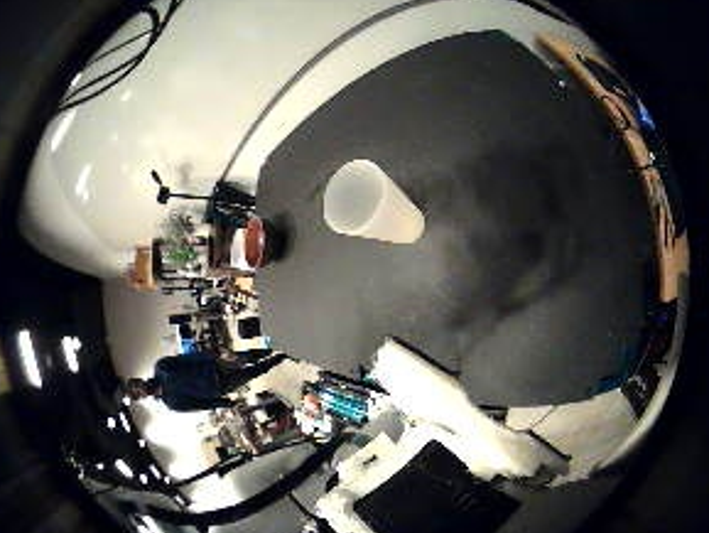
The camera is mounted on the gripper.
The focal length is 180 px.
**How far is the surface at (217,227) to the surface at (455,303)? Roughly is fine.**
about 1553 mm

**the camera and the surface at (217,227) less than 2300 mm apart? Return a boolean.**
true

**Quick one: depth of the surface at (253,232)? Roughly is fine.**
about 666 mm

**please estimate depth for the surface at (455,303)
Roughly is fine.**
about 295 mm

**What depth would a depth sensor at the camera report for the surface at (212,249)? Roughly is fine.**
about 1192 mm

